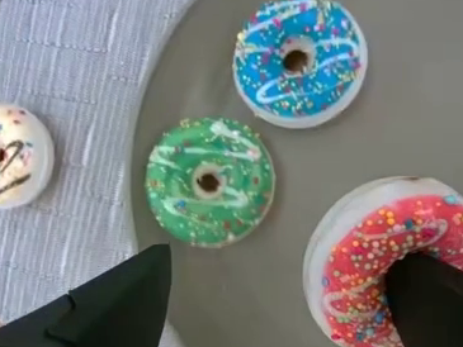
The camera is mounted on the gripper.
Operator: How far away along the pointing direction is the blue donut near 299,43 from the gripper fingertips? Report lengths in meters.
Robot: 0.062 m.
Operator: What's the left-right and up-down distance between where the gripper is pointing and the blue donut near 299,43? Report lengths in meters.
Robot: Right by 0.010 m and up by 0.056 m.
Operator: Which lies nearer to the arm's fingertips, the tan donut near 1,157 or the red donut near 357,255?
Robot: The red donut.
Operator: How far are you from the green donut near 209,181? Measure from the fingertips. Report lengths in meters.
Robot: 0.058 m.
